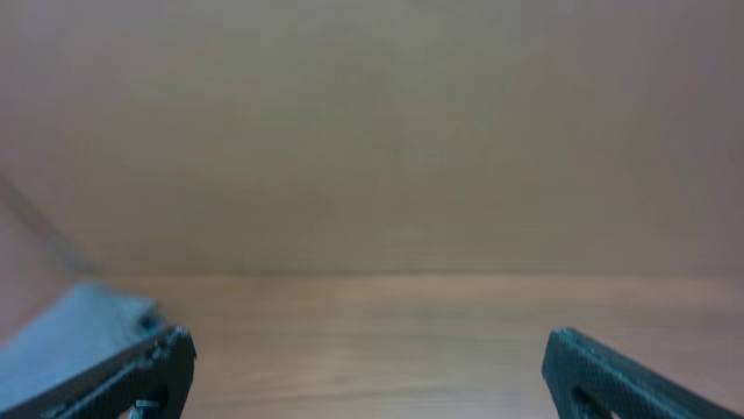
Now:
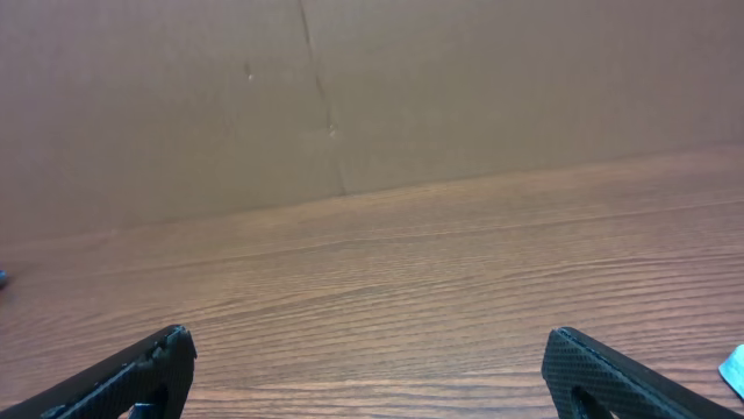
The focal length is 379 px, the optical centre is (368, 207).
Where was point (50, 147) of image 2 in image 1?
[186, 218]
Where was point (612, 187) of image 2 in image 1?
[636, 310]
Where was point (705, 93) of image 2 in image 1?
[731, 233]
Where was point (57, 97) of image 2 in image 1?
[196, 188]
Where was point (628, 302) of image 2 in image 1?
out of view
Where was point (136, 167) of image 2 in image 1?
[250, 237]
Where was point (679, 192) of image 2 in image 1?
[691, 327]
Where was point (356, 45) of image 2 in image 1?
[438, 176]
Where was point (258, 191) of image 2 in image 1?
[345, 263]
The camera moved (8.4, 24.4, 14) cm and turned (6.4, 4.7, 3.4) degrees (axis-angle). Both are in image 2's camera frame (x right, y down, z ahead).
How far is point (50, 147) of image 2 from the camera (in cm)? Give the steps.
In image 1: (186, 218)
Lens distortion: small
Corrected for the turn = (186, 218) rotated by (-6.4, -4.7, -3.4) degrees = (146, 275)
Shift in y = 275 - 147 = 128 px
Pixels from centre = 275 - 207 = 68 px
Depth = (focal length * move down - pixels from centre * move ahead) / shift = (379 * 24.4 - 68 * 14) / 128 = (9247.6 - 952) / 128 = 8295.6 / 128 = 64.8 cm
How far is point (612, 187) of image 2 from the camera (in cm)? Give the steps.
In image 1: (636, 310)
Lens distortion: small
Corrected for the turn = (636, 310) rotated by (-6.4, -4.7, -3.4) degrees = (606, 335)
Shift in y = 335 - 187 = 148 px
Pixels from centre = 335 - 207 = 128 px
Depth = (focal length * move down - pixels from centre * move ahead) / shift = (379 * 24.4 - 128 * 14) / 148 = (9247.6 - 1792) / 148 = 7455.6 / 148 = 50.4 cm
